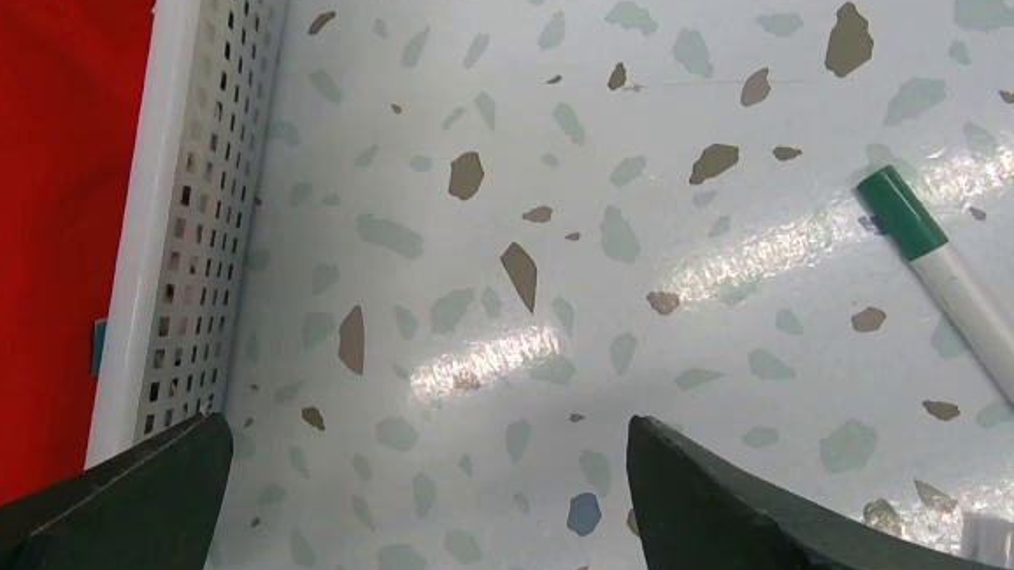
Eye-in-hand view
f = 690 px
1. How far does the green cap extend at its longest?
3.0 cm.
